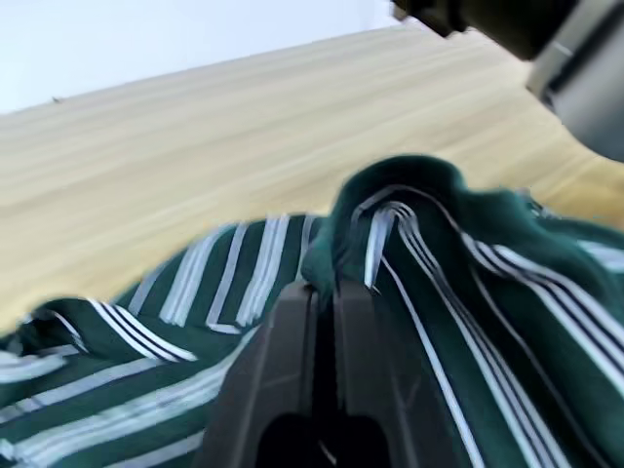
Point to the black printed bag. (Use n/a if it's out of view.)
n/a

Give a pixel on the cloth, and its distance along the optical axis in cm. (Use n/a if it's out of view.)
(389, 209), 12.0 centimeters

